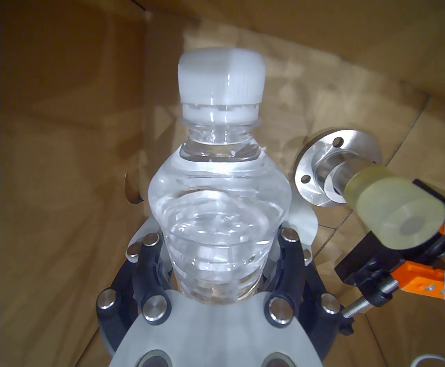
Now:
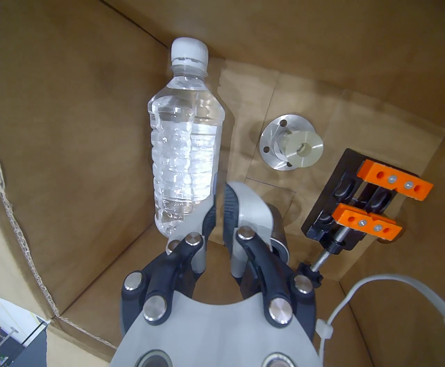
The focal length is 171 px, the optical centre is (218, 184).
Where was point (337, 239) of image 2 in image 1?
[383, 290]
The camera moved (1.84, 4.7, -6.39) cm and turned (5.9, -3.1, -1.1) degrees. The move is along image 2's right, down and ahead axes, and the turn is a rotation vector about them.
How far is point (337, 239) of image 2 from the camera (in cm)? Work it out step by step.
Same point in image 1: (383, 290)
Lens distortion: too large to triangulate
Depth by eye ≈ 18.1 cm
